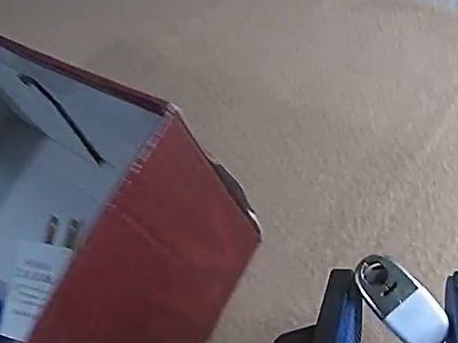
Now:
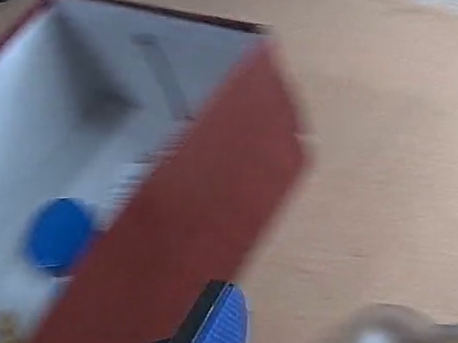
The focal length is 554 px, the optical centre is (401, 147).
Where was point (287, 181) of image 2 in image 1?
[227, 279]
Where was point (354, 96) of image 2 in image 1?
[319, 137]
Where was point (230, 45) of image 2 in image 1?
[127, 117]
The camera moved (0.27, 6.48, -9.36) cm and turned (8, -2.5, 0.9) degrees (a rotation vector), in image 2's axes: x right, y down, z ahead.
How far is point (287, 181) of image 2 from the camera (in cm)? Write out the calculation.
In image 1: (227, 279)
Lens distortion: too large to triangulate
Depth ≈ 29.8 cm
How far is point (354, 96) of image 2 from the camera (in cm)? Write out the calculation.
In image 1: (319, 137)
Lens distortion: small
Without the rotation = (319, 137) rotated by (-8, 2.5, -0.9) degrees = (344, 216)
Disparity in y = 216 − 96 = 120 px
Pixels from centre = 216 − 147 = 69 px
Depth = (focal length × move down − pixels from centre × move ahead) / disparity = (554 × 6.48 − 69 × (-9.36)) / 120 = (3589.92 − (-645.84)) / 120 = 4235.76 / 120 = 35.3 cm
